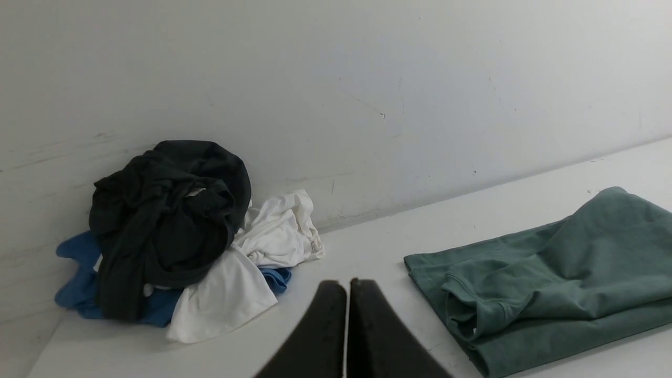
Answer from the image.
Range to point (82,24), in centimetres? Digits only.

66.0

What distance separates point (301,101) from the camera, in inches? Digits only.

30.1

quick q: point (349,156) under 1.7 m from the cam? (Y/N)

Y

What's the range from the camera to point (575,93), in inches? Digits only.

34.0

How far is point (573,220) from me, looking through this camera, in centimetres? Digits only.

58.9

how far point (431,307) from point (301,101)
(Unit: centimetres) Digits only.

38.9

